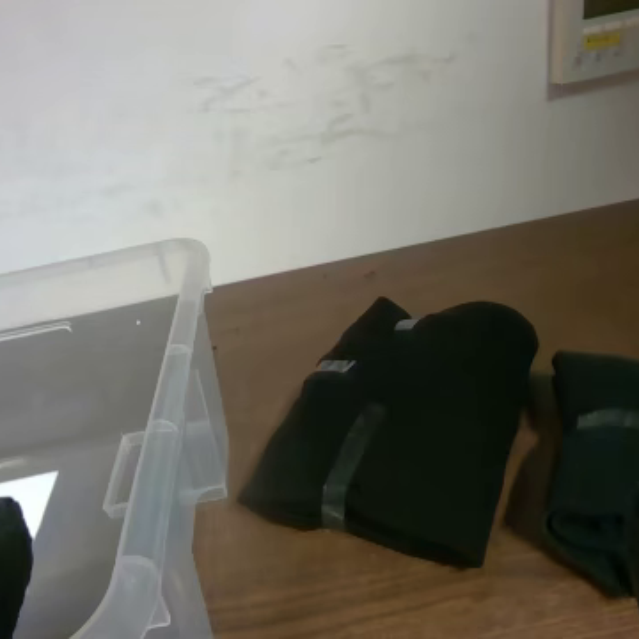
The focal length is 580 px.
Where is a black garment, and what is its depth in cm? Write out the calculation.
Pixel: (439, 384)
Edge pixels: (304, 391), (510, 446)
Size in the image = √((510 - 304)² + (446 - 391)²) = 213 px
True size ≈ 12.3 cm
Depth = focal length · true size / size in the image = 580 · 12.3 / 213 = 33.5 cm
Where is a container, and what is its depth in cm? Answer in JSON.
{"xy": [16, 384], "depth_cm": 38.5}
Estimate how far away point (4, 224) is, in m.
0.575
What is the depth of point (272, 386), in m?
0.445
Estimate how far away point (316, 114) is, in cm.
56.7
